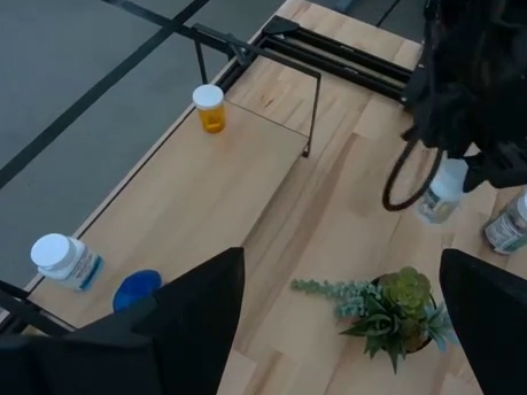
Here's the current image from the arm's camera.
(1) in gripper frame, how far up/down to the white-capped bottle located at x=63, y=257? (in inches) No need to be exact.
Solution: The up/down offset of the white-capped bottle located at x=63, y=257 from the tool axis, in the gripper frame, is 5in down.
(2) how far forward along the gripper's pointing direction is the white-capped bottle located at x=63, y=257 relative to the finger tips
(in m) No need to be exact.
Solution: I'd say 0.26m.
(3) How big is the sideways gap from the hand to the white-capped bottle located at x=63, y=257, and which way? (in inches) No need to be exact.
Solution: For the white-capped bottle located at x=63, y=257: 11in to the left.
